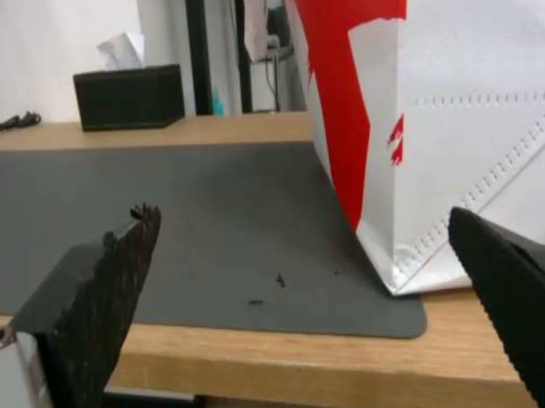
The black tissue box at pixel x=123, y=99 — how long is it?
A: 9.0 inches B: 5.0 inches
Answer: A
